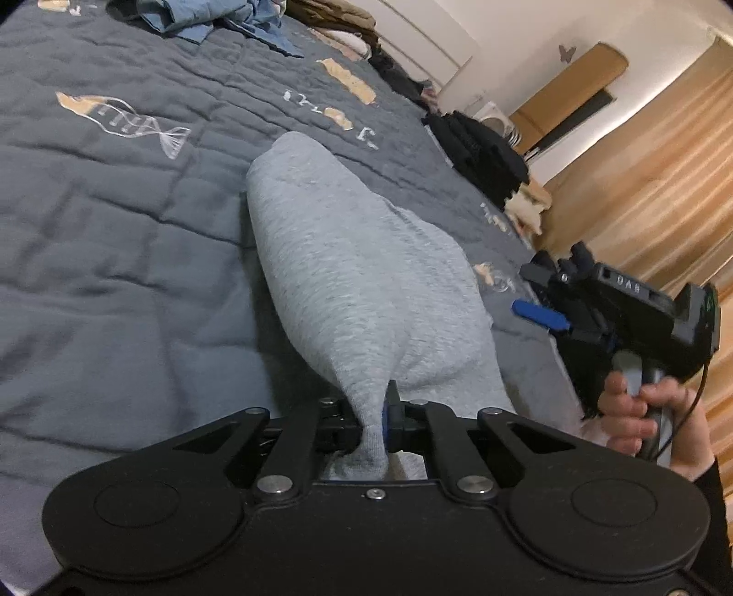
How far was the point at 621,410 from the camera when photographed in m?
0.21

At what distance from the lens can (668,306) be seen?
0.618 ft

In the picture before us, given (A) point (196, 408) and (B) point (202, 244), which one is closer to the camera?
(A) point (196, 408)

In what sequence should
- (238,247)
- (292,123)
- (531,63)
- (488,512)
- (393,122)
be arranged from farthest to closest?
1. (531,63)
2. (393,122)
3. (292,123)
4. (238,247)
5. (488,512)

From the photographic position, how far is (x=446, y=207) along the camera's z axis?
598 mm

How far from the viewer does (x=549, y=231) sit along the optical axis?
1644 mm

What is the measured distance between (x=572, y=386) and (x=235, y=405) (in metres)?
0.60

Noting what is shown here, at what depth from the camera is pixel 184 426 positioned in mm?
134

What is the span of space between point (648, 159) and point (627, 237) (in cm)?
47.3

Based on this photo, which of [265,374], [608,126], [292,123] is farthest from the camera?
[608,126]

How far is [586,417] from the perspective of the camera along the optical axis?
526 millimetres

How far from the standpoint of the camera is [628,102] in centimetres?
133.2

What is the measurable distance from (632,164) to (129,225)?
194.8 cm

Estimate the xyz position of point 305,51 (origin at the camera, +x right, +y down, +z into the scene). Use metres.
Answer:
(-0.188, -0.666, 0.714)

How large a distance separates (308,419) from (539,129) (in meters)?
2.22

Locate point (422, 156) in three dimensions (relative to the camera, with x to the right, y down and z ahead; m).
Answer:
(0.103, -0.329, 0.717)

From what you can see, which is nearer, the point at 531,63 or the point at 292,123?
the point at 292,123

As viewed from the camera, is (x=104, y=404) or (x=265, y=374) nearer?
(x=104, y=404)

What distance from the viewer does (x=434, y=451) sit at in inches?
3.00

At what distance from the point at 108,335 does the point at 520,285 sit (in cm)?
66.4

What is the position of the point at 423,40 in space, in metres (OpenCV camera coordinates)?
(0.250, -1.406, 1.427)

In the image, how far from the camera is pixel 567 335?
0.952 ft

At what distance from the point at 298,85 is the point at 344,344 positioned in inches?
21.26
